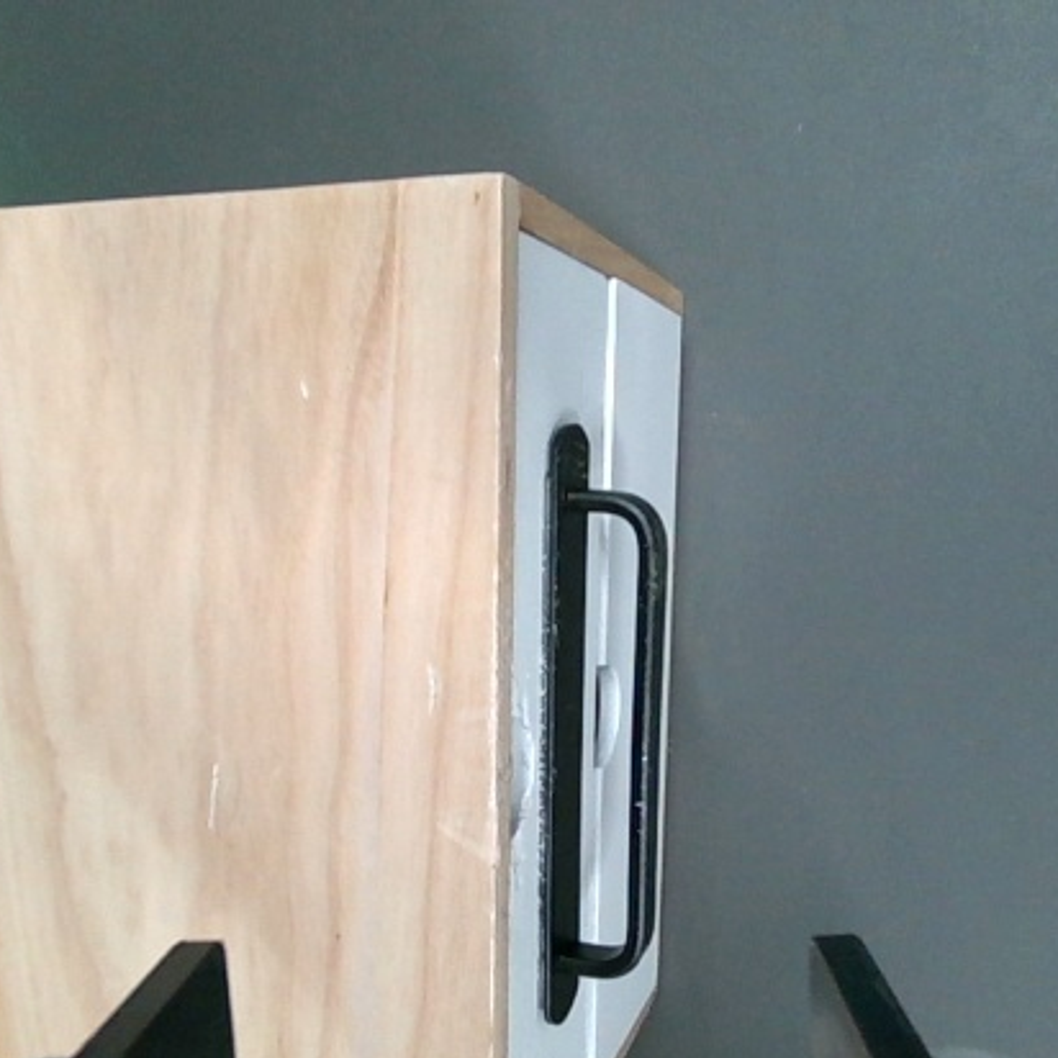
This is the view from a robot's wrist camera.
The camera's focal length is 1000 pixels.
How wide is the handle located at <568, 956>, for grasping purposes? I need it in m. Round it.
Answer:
0.04m
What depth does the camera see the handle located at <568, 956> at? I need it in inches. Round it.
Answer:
14in
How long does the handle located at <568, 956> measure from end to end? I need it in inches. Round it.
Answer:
7in
